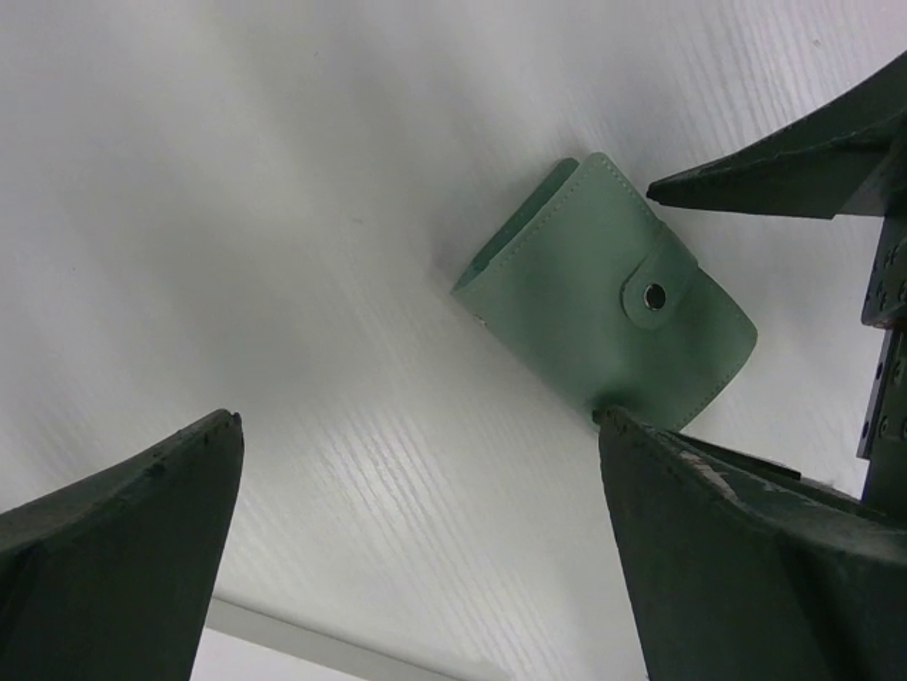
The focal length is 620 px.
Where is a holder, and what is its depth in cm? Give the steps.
Location: (603, 293)
Endpoints: (544, 381), (675, 238)
Span in the image = sqrt((675 - 544)^2 + (381 - 238)^2) = 194 px
Actual span: about 7.1 cm
Depth = focal length * actual span / span in the image = 620 * 7.1 / 194 = 22.7 cm
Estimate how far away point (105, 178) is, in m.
0.219
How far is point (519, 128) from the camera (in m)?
0.238
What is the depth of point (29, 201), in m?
0.217
